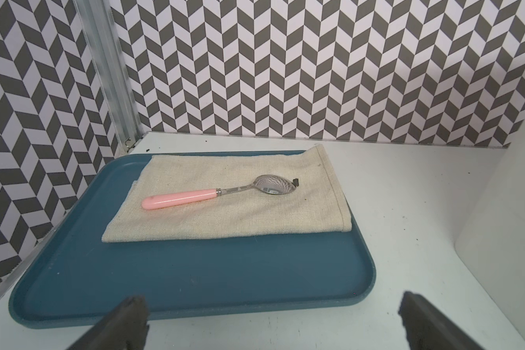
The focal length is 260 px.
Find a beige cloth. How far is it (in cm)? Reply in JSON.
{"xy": [311, 210], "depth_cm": 29.4}
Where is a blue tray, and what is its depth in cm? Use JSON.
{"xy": [193, 277], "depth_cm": 24.5}
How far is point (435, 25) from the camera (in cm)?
41.1
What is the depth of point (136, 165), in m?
0.393
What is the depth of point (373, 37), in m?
0.425
